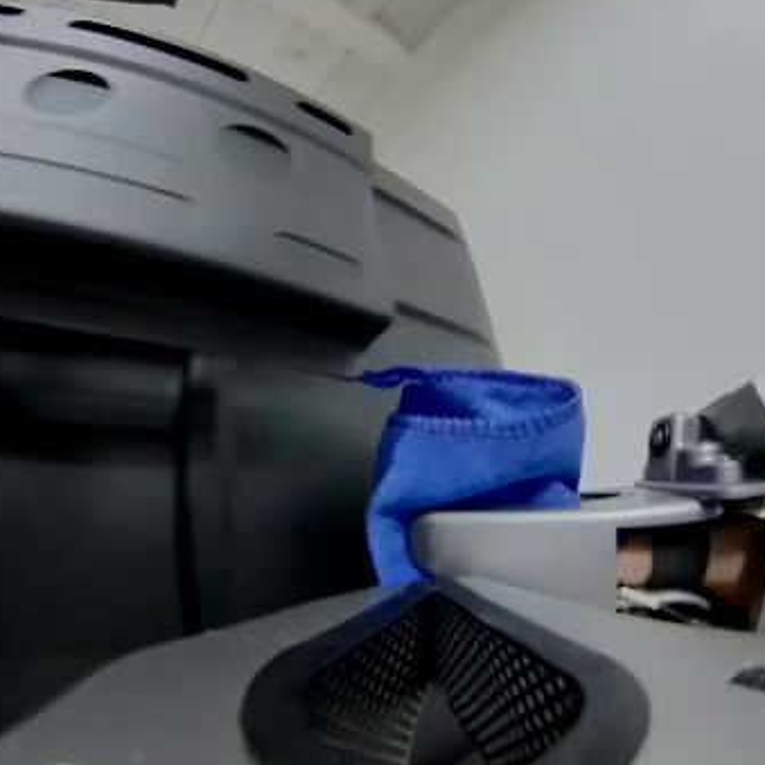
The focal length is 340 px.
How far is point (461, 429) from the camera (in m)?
0.118
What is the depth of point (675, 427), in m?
0.128
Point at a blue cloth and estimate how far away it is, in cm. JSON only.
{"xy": [472, 438], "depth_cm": 11.8}
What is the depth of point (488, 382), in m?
0.127
